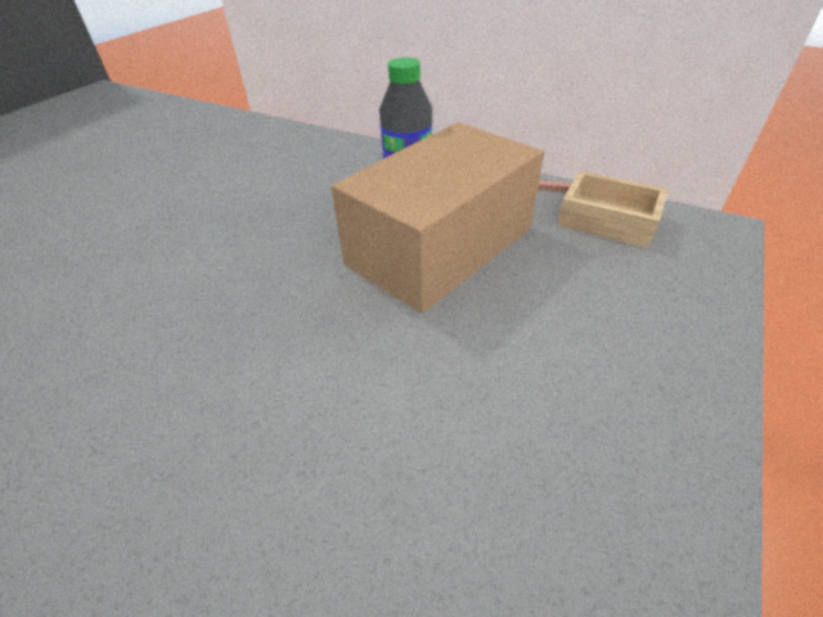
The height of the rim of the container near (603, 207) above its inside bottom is 1in.
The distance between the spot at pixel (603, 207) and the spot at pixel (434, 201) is 7in.
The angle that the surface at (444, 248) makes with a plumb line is 0°.
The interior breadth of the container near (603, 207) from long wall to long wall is 2in.
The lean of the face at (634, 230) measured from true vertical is 0°.
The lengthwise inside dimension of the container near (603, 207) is 3in.
